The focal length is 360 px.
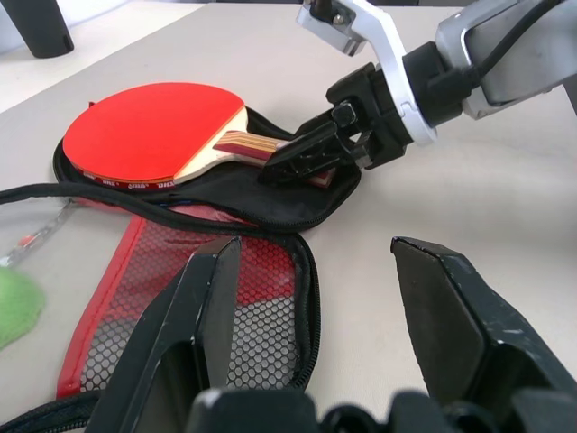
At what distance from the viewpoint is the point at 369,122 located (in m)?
0.219

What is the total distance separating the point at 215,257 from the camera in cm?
7.8

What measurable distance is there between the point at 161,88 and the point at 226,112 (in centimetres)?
8.6

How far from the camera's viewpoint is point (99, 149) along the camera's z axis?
0.934ft

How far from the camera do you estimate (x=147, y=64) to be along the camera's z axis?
0.479 m

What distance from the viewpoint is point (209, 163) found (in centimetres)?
27.4

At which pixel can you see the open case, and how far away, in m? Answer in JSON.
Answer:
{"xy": [270, 204], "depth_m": 0.247}

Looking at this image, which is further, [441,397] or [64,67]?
[64,67]

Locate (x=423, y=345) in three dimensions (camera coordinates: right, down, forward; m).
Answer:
(0.032, 0.030, 0.084)

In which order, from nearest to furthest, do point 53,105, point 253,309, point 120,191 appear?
1. point 253,309
2. point 120,191
3. point 53,105

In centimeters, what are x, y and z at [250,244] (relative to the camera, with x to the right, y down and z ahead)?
(-2.3, 1.6, 22.5)

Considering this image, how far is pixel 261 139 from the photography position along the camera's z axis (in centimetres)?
27.8

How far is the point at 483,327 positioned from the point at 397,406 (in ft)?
0.069

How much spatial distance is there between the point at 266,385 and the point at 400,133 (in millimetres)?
158

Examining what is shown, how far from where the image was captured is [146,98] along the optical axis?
1.116ft

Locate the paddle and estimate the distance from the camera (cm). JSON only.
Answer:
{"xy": [149, 125], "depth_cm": 30.7}

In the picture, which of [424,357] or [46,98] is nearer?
[424,357]

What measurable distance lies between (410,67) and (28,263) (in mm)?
267

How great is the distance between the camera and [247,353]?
179 millimetres
